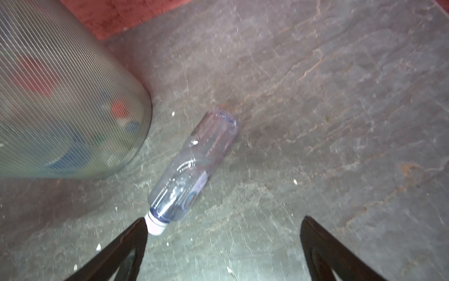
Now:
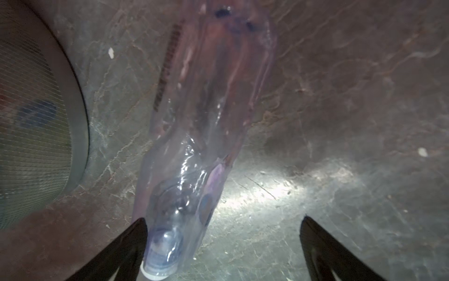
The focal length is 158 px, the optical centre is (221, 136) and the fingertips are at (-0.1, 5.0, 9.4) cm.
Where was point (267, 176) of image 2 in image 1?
[228, 183]
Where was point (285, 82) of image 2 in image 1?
[242, 140]
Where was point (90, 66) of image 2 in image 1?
[160, 116]
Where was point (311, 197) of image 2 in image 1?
[247, 200]
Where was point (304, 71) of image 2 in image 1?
[249, 138]
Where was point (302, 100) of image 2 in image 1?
[247, 149]
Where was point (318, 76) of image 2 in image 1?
[254, 141]
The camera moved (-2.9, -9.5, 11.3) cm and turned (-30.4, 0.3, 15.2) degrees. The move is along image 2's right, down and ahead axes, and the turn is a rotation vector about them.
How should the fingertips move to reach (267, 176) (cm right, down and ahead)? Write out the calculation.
Match in image 1: (228, 183)
Lens distortion: small
Corrected for the turn = (228, 183) rotated by (30.4, -0.3, -15.2) degrees = (228, 95)
Parallax in y = 95 - 176 = -81 px
Pixels from centre = 95 - 136 = -41 px
Depth = (focal length * move down - pixels from centre * move ahead) / parallax = (158 * (-9.5) - (-41) * 11.3) / (-81) = (-1501 - (-463.3)) / (-81) = -1037.7 / (-81) = 12.8 cm
Right of the camera: about 3.7 cm
Down from the camera: about 3.0 cm
Offset = (right, down, depth) - fingertips = (3.7, 3.0, 12.8) - (-0.1, 5.0, 9.4) = (3.8, -2.0, 3.4) cm
Between the fingers? no
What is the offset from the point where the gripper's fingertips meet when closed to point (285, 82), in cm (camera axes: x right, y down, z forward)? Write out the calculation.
Match in image 1: (242, 140)
Lens distortion: small
Corrected for the turn = (242, 140) rotated by (30.4, -0.3, -15.2) degrees = (232, 43)
Parallax in x = 232 - 285 = -53 px
Pixels from centre = 232 - 221 = 11 px
Depth = (focal length * move right - pixels from centre * move ahead) / parallax = (158 * (-2.9) - 11 * 11.3) / (-53) = (-458.2 - 124.3) / (-53) = -582.5 / (-53) = 11.0 cm
Right of the camera: about 4.4 cm
Down from the camera: about -3.6 cm
Offset = (right, down, depth) - fingertips = (4.4, -3.6, 11.0) - (-0.1, 5.0, 9.4) = (4.5, -8.6, 1.6) cm
Between the fingers? no
